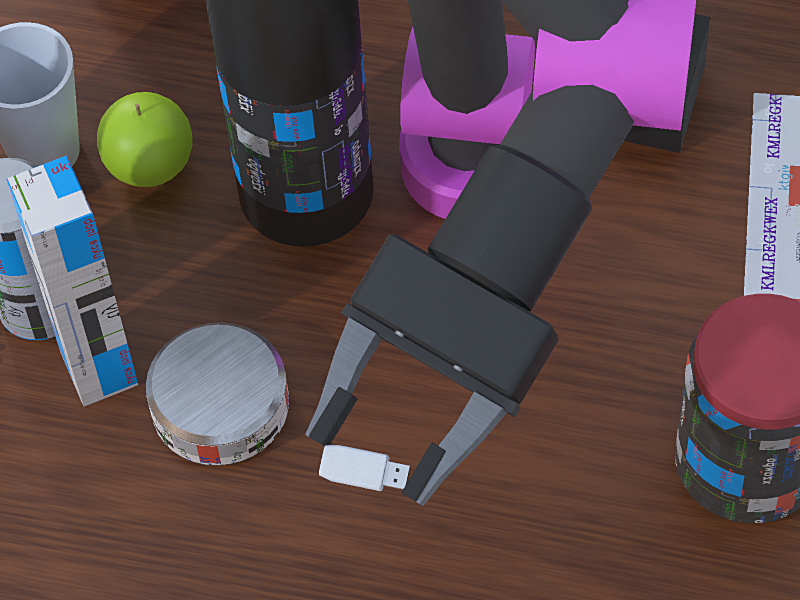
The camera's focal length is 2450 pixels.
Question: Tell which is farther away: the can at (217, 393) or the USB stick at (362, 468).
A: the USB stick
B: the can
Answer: B

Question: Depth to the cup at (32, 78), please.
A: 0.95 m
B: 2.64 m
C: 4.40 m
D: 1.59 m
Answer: D

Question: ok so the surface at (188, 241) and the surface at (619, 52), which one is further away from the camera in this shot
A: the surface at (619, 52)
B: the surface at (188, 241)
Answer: B

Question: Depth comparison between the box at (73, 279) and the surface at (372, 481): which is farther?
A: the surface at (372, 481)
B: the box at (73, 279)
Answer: B

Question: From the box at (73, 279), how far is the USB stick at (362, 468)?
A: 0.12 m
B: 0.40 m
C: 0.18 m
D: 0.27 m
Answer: D

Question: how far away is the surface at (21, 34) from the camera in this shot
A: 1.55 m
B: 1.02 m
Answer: A

